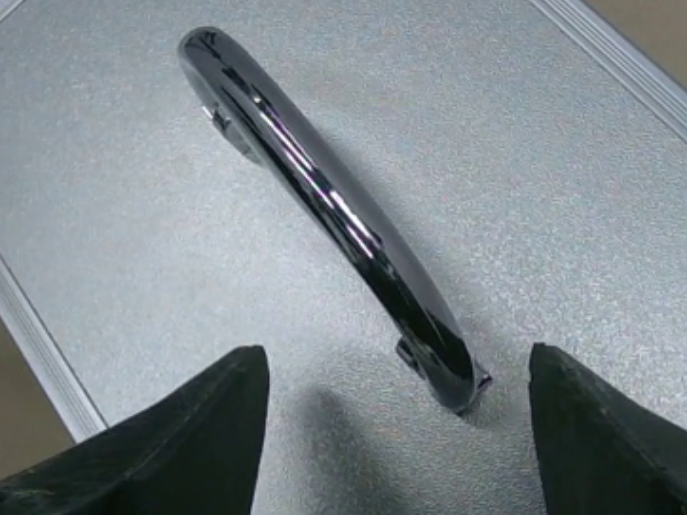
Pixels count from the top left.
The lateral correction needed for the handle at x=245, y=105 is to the left.
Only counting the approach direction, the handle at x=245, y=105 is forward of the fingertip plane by 0.02m.
